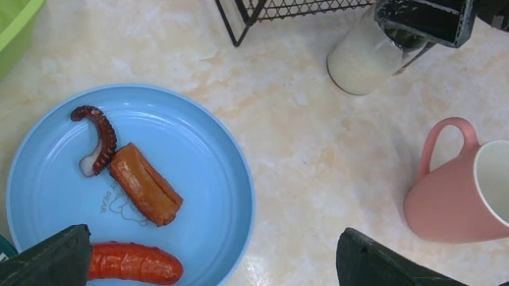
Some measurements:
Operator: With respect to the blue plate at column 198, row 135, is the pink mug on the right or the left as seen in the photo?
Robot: Right.
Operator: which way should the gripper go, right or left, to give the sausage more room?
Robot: Right.
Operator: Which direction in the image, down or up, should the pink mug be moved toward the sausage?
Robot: Down.
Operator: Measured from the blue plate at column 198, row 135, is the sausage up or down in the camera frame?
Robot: Down.
